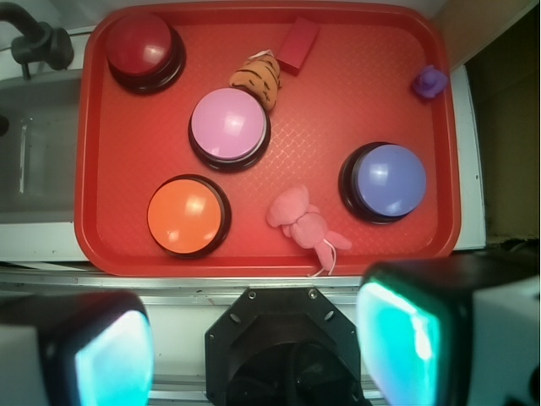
(1) How far off is pixel x=325, y=226 from whoever took this picture, in centimeters?
Solution: 27.1 centimeters.
(2) How far off is pixel x=372, y=181 from whoever took this picture, in centimeters?
Solution: 26.8 centimeters.
(3) How far off is pixel x=66, y=136 from whoever took this picture, in centimeters?
Solution: 30.3 centimeters.
(4) How far off is pixel x=212, y=128 from whoever took this picture, in centimeters?
Solution: 26.9 centimeters.
(5) How far off is pixel x=173, y=173 from whoever took this picture, in centimeters?
Solution: 30.0 centimeters.
(6) How far off is pixel x=324, y=168 from whoever took this picture, in centimeters?
Solution: 30.3 centimeters.
(7) Give me the range from the camera to pixel x=106, y=236. Give it in centimeters.
Solution: 29.5 centimeters.
